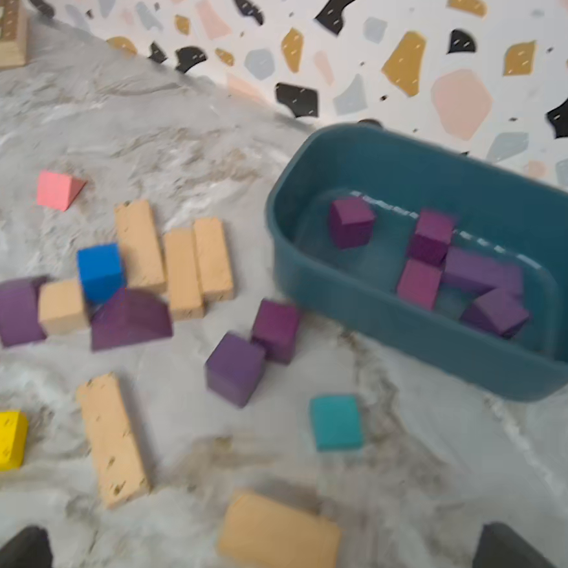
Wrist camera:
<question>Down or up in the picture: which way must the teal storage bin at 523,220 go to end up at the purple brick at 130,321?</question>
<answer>down</answer>
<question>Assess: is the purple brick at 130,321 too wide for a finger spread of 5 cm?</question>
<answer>no</answer>
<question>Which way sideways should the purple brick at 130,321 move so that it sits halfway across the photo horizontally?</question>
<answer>right</answer>
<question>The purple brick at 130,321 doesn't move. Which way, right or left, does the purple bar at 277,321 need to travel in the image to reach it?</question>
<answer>left</answer>
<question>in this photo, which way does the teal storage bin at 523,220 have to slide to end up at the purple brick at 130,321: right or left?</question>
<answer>left</answer>
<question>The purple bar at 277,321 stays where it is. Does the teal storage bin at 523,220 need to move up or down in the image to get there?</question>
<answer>down</answer>
